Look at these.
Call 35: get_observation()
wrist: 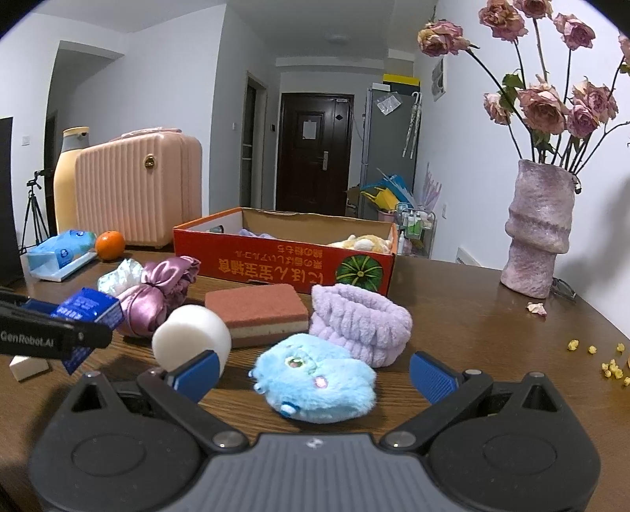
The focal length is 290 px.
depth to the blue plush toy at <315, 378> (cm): 18.8
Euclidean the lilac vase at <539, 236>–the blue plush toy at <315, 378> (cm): 45.5
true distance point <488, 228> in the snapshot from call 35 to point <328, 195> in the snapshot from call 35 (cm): 387.4
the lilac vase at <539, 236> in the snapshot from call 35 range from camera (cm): 38.8
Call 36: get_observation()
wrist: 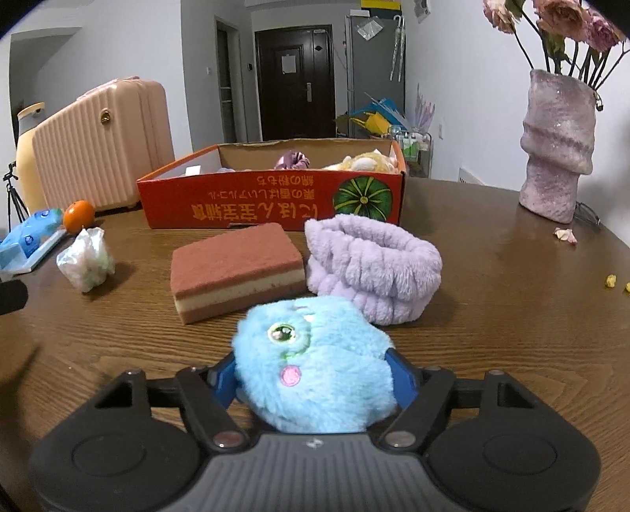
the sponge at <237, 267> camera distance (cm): 20.6
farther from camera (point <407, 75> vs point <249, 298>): point <407, 75>
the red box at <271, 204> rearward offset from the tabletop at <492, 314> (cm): 10.3
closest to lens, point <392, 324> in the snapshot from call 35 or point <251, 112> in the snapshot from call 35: point <392, 324> in the snapshot from call 35
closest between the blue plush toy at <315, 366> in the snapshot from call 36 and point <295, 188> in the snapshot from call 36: blue plush toy at <315, 366> in the snapshot from call 36
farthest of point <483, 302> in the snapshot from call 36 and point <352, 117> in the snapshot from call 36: point <352, 117> in the snapshot from call 36
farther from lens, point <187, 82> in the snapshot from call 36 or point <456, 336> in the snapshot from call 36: point <187, 82> in the snapshot from call 36
